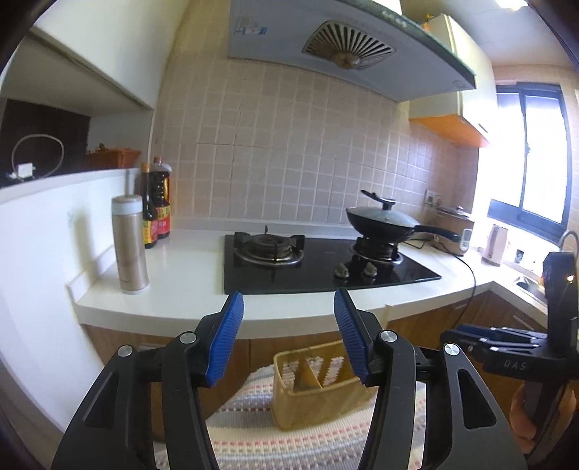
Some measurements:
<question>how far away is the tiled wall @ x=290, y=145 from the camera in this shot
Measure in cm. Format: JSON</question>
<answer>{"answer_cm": 88.4}</answer>
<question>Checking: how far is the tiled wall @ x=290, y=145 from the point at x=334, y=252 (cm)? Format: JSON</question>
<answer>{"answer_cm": 48.4}</answer>
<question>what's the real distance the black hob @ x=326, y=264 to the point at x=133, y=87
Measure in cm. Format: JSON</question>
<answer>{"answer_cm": 84.7}</answer>
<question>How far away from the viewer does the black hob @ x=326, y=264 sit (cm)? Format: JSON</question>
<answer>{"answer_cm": 68.2}</answer>
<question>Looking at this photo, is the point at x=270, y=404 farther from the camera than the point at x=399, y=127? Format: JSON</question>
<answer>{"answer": false}</answer>
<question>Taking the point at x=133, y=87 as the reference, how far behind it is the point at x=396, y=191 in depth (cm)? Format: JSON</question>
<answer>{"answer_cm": 66.0}</answer>
